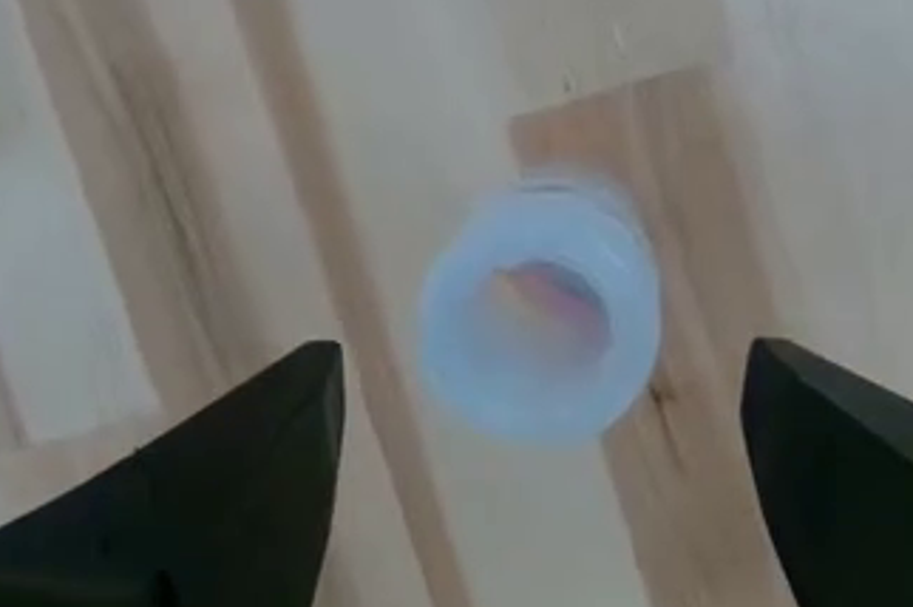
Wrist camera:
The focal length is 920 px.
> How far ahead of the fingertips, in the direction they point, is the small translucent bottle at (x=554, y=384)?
0.8 cm
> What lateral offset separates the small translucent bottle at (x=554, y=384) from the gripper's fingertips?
right: 0.1 cm
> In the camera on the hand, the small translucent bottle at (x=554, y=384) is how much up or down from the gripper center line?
down: 0.5 cm
